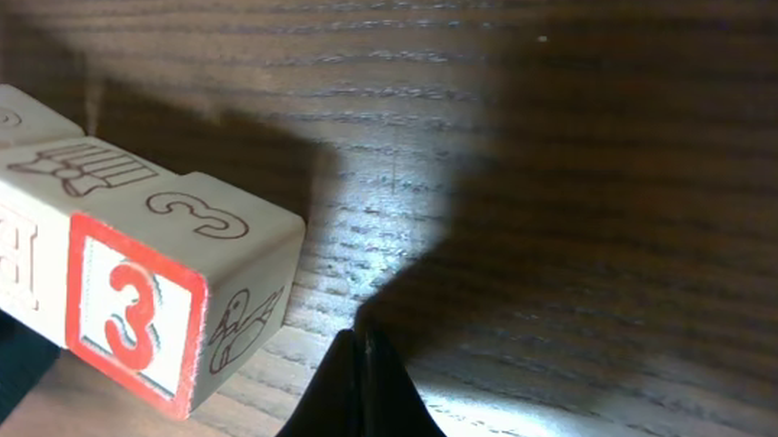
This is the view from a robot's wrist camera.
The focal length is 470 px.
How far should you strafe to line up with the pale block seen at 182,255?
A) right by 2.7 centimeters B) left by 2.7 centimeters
B)
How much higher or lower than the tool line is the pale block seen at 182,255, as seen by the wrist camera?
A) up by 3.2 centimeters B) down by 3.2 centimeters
A)
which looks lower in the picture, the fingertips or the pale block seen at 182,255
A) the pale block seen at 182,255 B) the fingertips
B)
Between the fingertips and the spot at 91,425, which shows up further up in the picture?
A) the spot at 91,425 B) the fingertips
B)
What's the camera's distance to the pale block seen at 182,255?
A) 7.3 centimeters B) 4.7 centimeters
A)
